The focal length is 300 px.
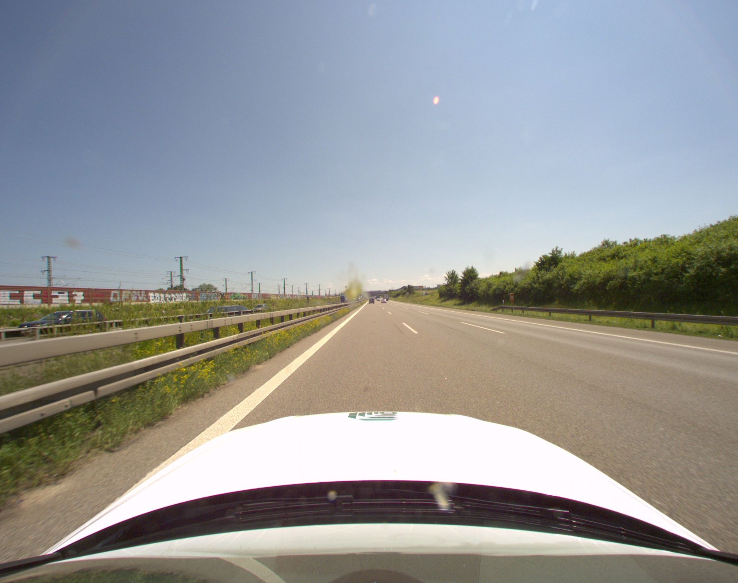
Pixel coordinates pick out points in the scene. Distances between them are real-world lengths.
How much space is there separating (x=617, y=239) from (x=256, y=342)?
45.3 meters

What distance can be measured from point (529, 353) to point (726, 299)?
22131 millimetres

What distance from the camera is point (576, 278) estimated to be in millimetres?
32852

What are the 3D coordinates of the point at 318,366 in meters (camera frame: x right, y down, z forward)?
(-1.15, 1.69, 6.74)

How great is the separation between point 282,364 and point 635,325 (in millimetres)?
16477

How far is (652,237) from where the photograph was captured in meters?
32.7

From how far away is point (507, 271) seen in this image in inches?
2334

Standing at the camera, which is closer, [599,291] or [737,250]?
[737,250]

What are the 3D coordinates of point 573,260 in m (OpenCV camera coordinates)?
(26.63, -3.88, 39.39)

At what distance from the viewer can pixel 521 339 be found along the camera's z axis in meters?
10.7

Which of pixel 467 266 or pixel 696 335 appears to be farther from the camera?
pixel 467 266

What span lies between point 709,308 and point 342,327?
23.5 m

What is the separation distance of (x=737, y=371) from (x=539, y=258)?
3923 centimetres

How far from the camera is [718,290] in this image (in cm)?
1908

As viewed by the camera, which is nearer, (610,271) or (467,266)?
(610,271)

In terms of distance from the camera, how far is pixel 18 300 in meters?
32.0

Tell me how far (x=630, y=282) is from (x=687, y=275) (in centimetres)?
429

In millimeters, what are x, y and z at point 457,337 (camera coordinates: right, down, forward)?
(3378, 1758, 11516)

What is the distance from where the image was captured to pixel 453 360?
7270mm

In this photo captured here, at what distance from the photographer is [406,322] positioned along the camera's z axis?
63.2 ft

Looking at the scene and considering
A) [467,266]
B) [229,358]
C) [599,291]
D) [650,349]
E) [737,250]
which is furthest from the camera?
[467,266]

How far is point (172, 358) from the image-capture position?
15.6 ft

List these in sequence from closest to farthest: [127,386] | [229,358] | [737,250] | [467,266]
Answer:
[127,386] < [229,358] < [737,250] < [467,266]
